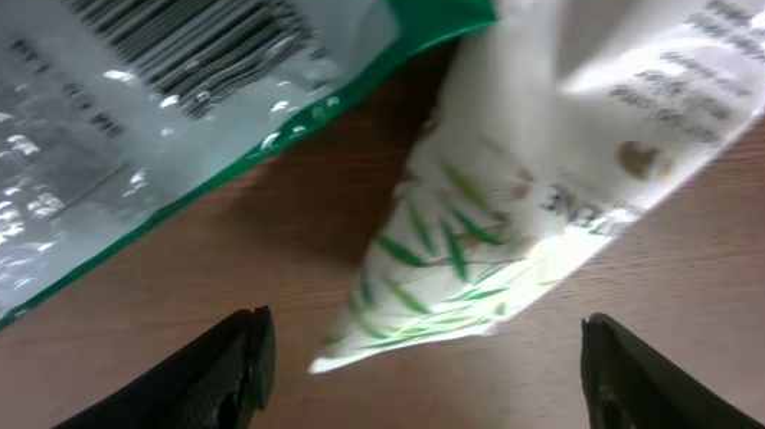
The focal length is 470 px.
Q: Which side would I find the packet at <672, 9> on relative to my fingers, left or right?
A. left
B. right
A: B.
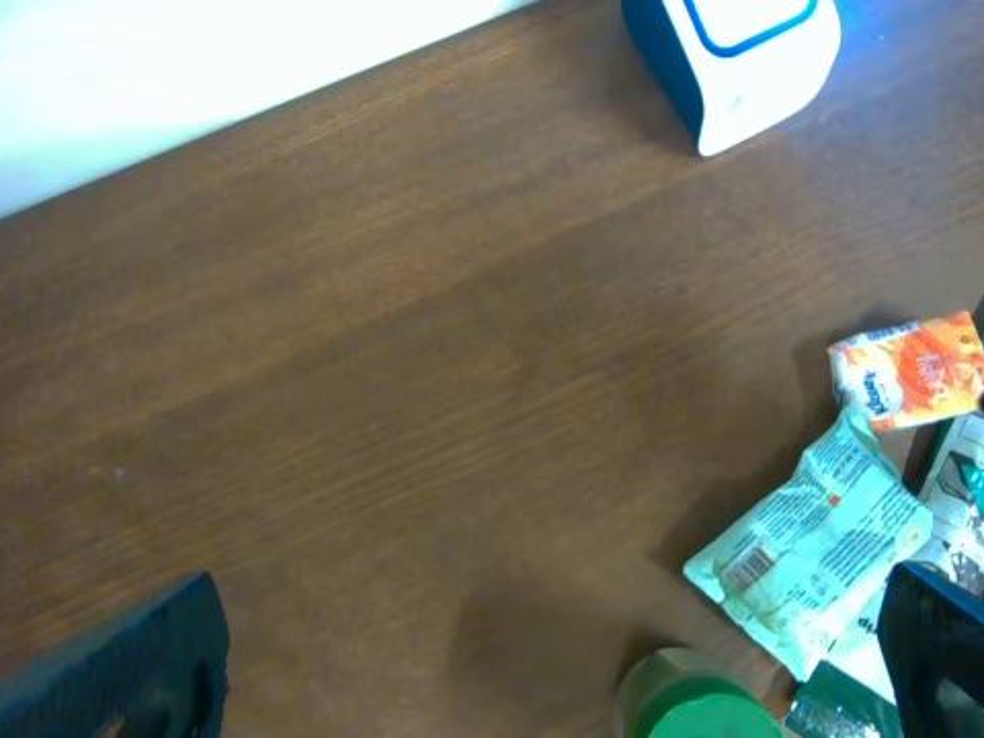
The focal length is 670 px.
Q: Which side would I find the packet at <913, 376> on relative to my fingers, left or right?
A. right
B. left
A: A.
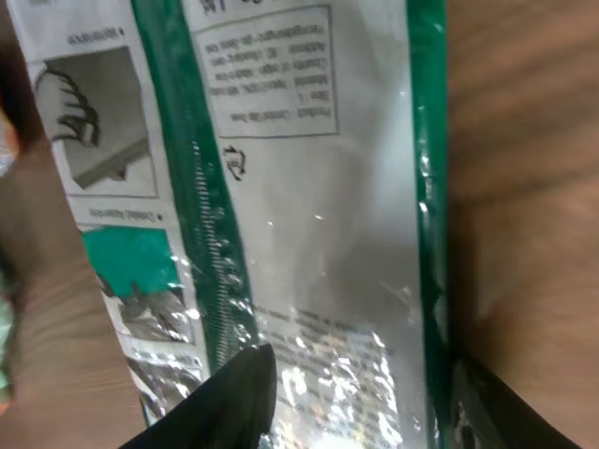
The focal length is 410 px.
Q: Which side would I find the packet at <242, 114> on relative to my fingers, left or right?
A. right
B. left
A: B.
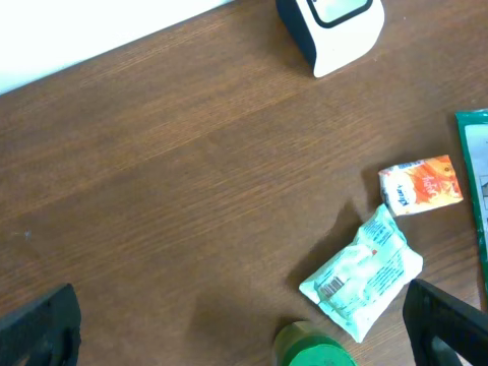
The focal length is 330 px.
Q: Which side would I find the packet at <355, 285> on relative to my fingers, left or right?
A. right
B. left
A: A.
